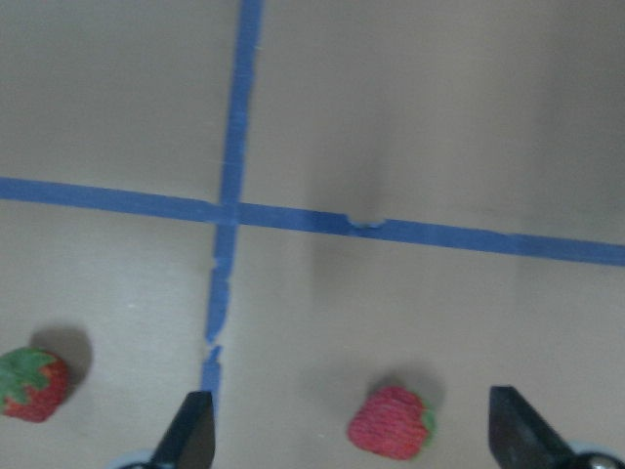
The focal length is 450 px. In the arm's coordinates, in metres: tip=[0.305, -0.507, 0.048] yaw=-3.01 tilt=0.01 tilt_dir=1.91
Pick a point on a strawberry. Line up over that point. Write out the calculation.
Strawberry: pixel (33, 373)
Going straight down, the gripper lands at: (341, 347)
Gap right in the picture: about -0.132 m
Gap up in the picture: about -0.002 m
Picture right, in the arm's axes = (cos(yaw), sin(yaw)) = (cos(-3.01), sin(-3.01)) = (-0.991, -0.131)
Picture up, in the arm's axes = (-sin(yaw), cos(yaw)) = (0.131, -0.991)
Move = gap right * picture right + gap up * picture up = -0.132 * (-0.991, -0.131) + (-0.002) * (0.131, -0.991) = (0.131, 0.019) m
Target = tip + move = (0.305, -0.507) + (0.131, 0.019) = (0.436, -0.488) m
Length of the move = sqrt(0.131^2 + 0.019^2) = 0.132 m
Lined up before the move (within 0.02 m)? 0.132 >= 0.02, so no
